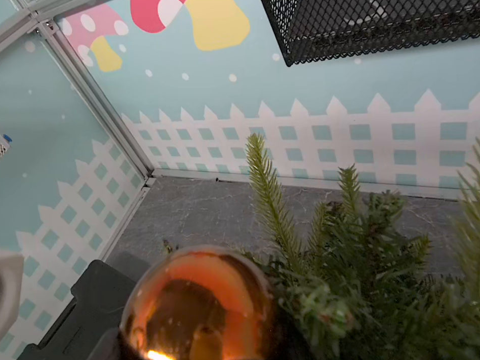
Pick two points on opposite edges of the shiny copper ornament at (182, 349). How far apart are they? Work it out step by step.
Real size ≈ 3.8 cm
Edges: (124, 355), (280, 340)
Size in pixels = sqrt((280 - 124)^2 + (355 - 340)^2) = 157 px
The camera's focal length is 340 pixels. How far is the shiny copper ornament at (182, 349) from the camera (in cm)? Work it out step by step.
Distance = focal length * real size / size in pixels = 340 * 3.8 / 157 = 8.2 cm
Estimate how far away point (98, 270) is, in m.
0.626
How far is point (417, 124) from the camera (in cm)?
49.2
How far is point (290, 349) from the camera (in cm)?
8.5
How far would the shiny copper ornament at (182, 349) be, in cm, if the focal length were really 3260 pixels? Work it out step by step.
Distance = focal length * real size / size in pixels = 3260 * 3.8 / 157 = 78.9 cm
